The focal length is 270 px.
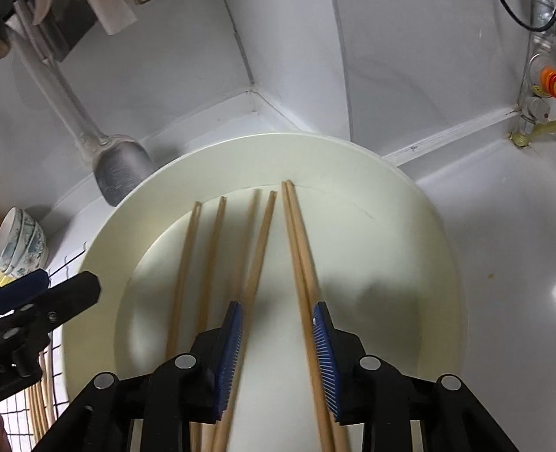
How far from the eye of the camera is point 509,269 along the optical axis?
0.594 feet

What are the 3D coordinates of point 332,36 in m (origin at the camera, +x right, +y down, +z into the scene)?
(0.036, -0.129, 0.148)

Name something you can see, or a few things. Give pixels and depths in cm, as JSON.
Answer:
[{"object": "large cream basin", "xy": [426, 231], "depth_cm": 15.5}, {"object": "metal spatula", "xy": [122, 169], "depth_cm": 31.5}]

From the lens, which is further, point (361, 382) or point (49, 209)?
point (49, 209)

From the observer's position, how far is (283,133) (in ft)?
0.731

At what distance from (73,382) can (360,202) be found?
0.902 ft

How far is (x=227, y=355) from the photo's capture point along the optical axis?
8.4 cm

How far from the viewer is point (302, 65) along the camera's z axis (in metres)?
0.215

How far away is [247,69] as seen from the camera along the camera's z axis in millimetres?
380

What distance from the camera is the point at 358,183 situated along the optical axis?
0.691ft

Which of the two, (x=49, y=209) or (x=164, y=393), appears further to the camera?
(x=49, y=209)

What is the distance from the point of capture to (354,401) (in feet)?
0.210

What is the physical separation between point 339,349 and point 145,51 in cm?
41.7

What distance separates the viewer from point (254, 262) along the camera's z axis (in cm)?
22.0

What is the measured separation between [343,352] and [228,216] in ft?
0.635

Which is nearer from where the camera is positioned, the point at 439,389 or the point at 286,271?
the point at 439,389

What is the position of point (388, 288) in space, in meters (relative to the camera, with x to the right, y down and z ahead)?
(0.080, 0.044, 0.181)

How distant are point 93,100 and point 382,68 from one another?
38.0cm
